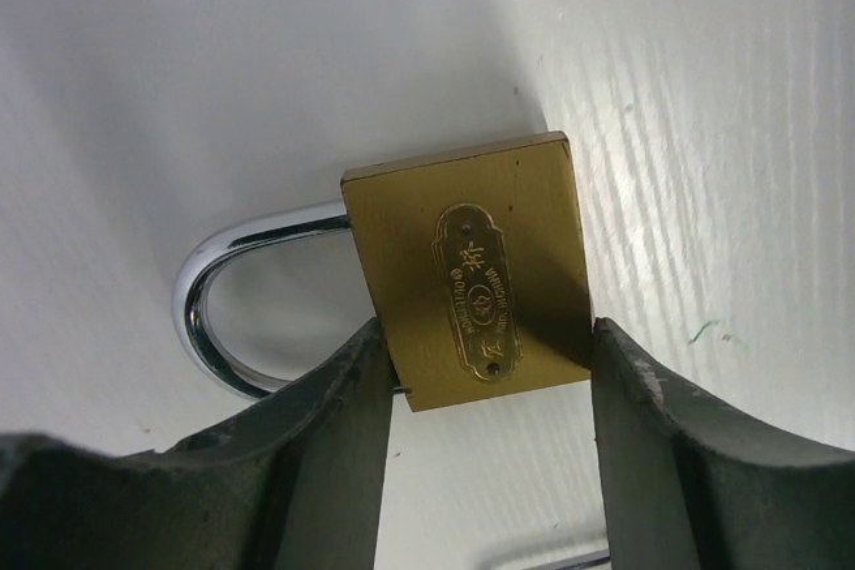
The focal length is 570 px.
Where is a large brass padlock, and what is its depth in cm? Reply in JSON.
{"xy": [459, 217], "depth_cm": 12.5}
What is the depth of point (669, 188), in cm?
14.3
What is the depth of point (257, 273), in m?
0.145
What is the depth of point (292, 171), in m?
0.136
